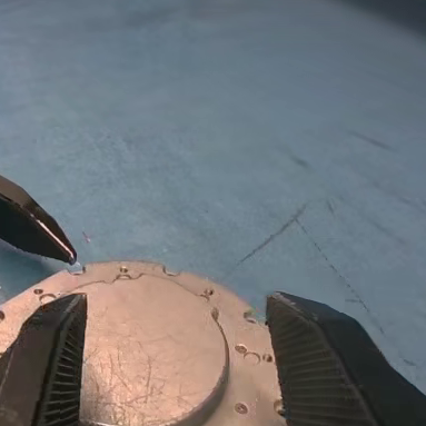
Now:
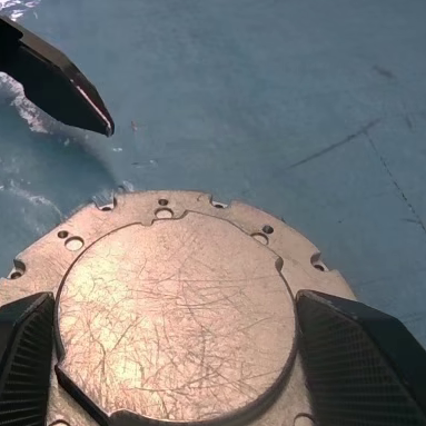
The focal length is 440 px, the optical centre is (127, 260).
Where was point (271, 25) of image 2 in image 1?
[196, 125]
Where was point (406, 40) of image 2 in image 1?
[311, 131]
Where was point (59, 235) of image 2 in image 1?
moved
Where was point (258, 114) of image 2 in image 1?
[200, 212]
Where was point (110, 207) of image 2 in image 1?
moved
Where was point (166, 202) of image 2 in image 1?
moved
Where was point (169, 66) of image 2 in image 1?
[110, 173]
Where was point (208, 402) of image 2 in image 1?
moved
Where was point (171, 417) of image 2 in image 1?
moved
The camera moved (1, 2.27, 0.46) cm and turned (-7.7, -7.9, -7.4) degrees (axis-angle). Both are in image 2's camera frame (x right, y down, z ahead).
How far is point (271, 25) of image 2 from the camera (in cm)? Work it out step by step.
Same point in image 1: (196, 125)
Lens distortion: too large to triangulate
Depth by eye ≈ 24.2 cm
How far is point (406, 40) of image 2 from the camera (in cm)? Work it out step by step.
Same point in image 1: (311, 131)
Lens distortion: too large to triangulate
Depth by eye ≈ 23.5 cm
